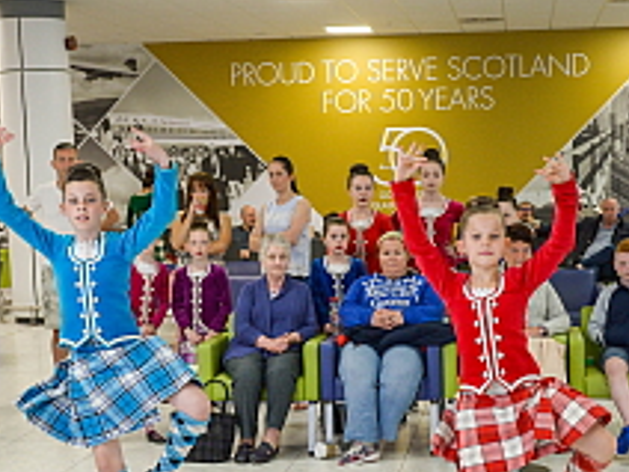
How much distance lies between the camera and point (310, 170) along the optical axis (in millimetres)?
19409

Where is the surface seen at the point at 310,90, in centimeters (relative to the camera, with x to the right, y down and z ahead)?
(-6, -231, 1925)

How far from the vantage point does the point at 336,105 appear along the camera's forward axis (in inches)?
758

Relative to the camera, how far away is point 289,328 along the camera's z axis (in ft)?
24.3

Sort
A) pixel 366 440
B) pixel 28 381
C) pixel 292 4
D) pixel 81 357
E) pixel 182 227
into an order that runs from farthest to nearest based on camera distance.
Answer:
pixel 292 4, pixel 28 381, pixel 182 227, pixel 366 440, pixel 81 357

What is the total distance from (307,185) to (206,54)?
2631 mm

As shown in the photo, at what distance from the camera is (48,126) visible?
561 inches

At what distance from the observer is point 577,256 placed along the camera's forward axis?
1023 centimetres

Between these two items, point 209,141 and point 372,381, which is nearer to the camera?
point 372,381

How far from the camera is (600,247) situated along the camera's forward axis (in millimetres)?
9587

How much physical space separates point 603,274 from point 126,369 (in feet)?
14.3

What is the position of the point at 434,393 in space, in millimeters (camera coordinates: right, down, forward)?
(726, 948, 7151)

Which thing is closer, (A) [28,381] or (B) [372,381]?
(B) [372,381]

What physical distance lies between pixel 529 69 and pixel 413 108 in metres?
1.91

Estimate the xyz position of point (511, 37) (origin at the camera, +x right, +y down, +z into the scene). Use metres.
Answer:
(3.09, -3.10, 18.71)

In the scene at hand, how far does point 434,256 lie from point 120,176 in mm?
15838

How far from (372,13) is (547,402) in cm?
1232

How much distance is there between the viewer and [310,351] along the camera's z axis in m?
7.27

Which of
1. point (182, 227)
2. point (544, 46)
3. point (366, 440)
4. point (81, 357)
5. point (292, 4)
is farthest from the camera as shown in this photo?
point (544, 46)

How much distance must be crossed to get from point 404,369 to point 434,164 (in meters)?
1.50

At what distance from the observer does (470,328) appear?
4.23 metres

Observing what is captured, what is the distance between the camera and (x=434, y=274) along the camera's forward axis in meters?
4.36
